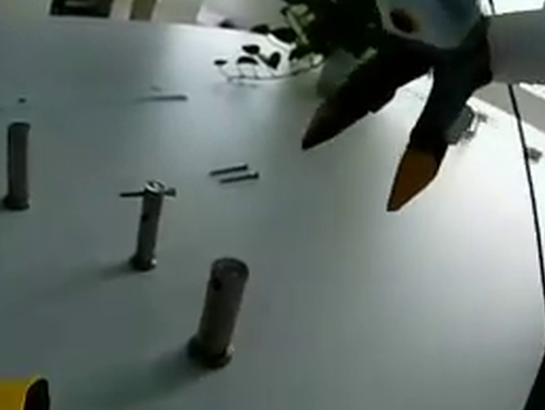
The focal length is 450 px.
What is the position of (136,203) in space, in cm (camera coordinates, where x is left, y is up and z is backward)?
(11.7, 0.0, -37.2)

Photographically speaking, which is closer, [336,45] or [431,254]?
[431,254]

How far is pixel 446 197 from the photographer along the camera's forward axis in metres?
0.60

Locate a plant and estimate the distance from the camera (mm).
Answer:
[330, 1], 834 mm

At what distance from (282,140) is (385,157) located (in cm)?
18.1

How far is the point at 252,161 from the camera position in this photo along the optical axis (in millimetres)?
516

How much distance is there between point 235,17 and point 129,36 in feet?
9.85

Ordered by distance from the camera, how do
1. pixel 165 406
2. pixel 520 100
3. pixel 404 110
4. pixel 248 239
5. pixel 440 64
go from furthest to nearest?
pixel 520 100
pixel 404 110
pixel 248 239
pixel 440 64
pixel 165 406

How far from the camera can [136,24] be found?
1.10 metres

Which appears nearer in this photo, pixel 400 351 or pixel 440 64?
pixel 400 351

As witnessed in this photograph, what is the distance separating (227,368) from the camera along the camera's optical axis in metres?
0.25

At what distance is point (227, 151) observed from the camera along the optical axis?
1.717 feet

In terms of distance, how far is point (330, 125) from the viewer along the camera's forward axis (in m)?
0.39

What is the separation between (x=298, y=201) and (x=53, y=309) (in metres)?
0.28

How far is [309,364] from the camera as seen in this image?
0.27 metres

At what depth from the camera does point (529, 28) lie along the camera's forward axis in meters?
0.30

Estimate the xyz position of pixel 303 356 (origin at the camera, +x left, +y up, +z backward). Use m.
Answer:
(-0.019, -0.096, -0.274)

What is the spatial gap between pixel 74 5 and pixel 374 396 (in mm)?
4694
